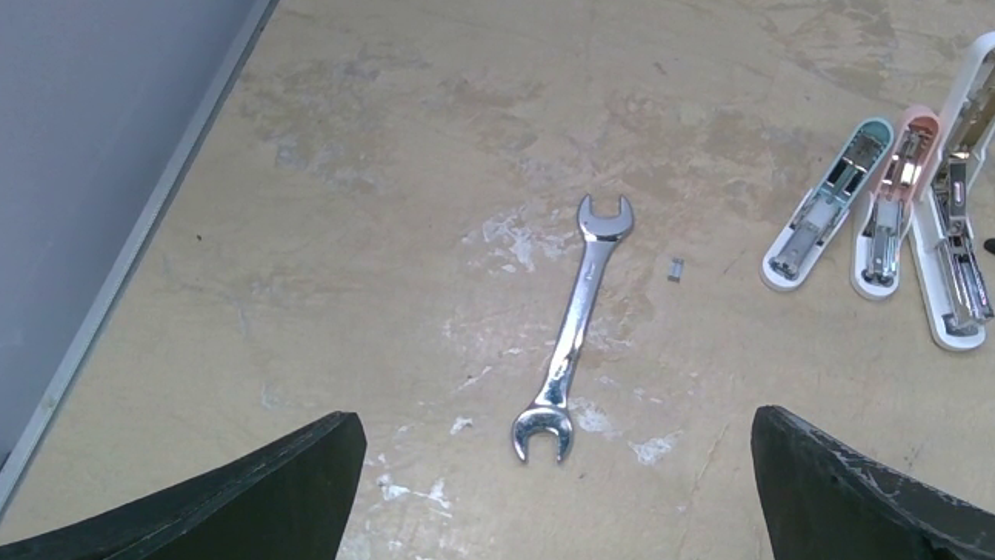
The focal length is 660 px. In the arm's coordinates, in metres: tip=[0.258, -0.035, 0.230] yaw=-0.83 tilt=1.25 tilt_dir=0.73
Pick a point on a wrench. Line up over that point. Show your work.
Wrench: at (543, 417)
Going straight down, the gripper lands at: (560, 527)
Error right in the picture ≈ -0.010 m
Error up in the picture ≈ 0.057 m
Picture right, in the arm's axes = (cos(yaw), sin(yaw)) = (cos(-0.83), sin(-0.83)) = (0.675, -0.738)
Picture up, in the arm's axes = (-sin(yaw), cos(yaw)) = (0.738, 0.675)
Move = error right × picture right + error up × picture up = -0.010 × (0.675, -0.738) + 0.057 × (0.738, 0.675) = (0.035, 0.046) m
New position = tip + move = (0.258, -0.035) + (0.035, 0.046) = (0.293, 0.011) m
Distance to move = √(0.035² + 0.046²) = 0.058 m
Lined up before moving (within 0.02 m)? 0.058 ≥ 0.02, so no
